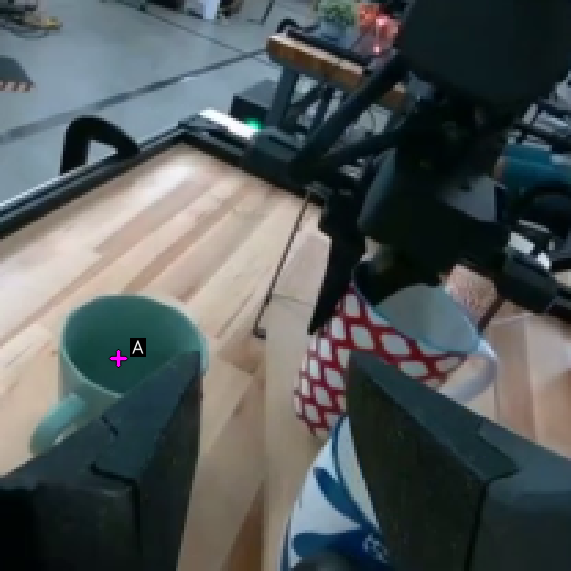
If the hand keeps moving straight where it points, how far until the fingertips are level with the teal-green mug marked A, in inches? Counting only the direction the gripper points, the teal-green mug marked A is ahead of the jaw tips by 9.1 inches.
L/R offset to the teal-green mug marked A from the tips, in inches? Measured left/right from the fingertips, the teal-green mug marked A sits 3.6 inches to the left.
